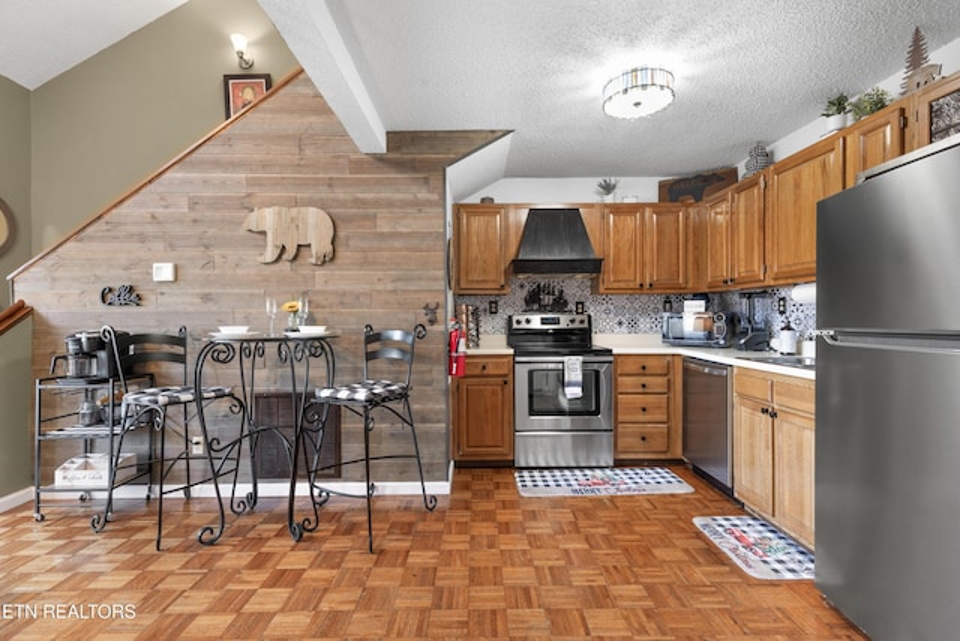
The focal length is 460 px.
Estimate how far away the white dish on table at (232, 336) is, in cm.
233.0
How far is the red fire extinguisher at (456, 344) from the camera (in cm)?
311.3
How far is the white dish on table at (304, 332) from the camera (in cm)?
250.6
